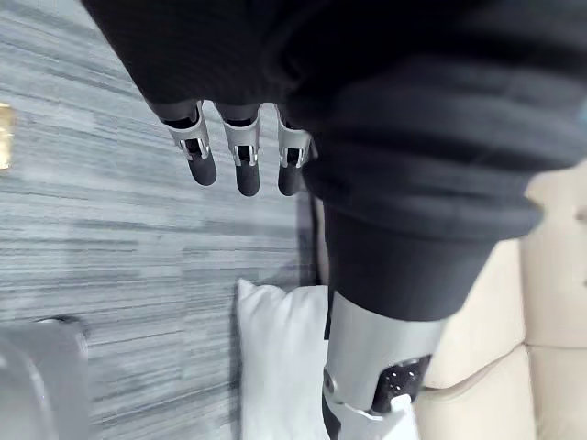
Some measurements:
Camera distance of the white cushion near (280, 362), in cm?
I'd estimate 60.8 centimeters.
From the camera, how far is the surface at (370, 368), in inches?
Somewhere near 2.8 inches.
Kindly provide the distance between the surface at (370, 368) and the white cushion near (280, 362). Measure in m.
Around 0.599 meters, point to point.
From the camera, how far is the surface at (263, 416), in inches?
Somewhere near 24.1 inches.
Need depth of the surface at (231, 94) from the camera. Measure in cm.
About 8.1 centimeters from the camera.
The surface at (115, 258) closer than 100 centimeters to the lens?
Yes.
